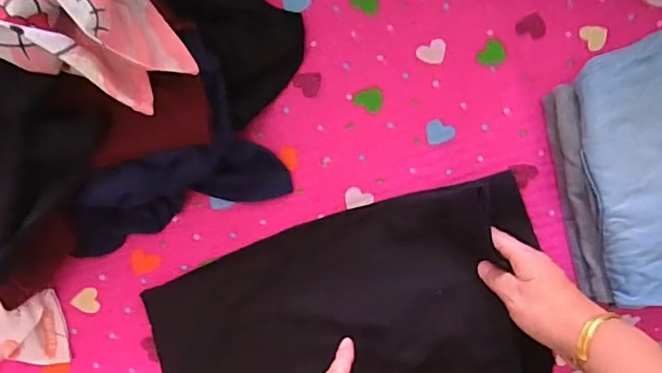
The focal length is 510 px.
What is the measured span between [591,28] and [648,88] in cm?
12.4

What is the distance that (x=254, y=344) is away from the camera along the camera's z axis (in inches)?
21.87

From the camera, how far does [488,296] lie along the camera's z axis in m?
0.467

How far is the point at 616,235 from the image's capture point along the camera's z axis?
20.21 inches

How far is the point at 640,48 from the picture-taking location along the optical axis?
0.520 m

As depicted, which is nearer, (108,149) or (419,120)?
(108,149)

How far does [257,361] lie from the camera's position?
55.3 cm

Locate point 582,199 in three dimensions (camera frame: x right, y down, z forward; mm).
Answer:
(269, 15, 552)

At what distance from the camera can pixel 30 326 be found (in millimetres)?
580

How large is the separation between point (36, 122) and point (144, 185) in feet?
0.373

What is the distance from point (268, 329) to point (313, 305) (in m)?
0.058

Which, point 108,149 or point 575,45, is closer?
point 108,149

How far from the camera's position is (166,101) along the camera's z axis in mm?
517

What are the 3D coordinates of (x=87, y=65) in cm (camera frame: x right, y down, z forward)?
(-21.4, -10.5, 45.9)

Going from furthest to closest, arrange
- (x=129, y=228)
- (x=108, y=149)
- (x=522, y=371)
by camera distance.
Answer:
(x=129, y=228)
(x=108, y=149)
(x=522, y=371)

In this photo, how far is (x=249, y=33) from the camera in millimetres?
604

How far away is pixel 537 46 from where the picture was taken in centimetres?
61.1

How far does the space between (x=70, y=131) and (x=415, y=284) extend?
37.8 cm

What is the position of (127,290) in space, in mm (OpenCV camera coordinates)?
(-240, 124, 598)

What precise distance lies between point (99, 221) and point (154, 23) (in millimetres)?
222

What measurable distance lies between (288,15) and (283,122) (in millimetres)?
125

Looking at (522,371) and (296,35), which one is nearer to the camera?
(522,371)

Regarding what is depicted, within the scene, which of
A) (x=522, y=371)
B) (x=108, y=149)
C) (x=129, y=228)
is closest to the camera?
(x=522, y=371)
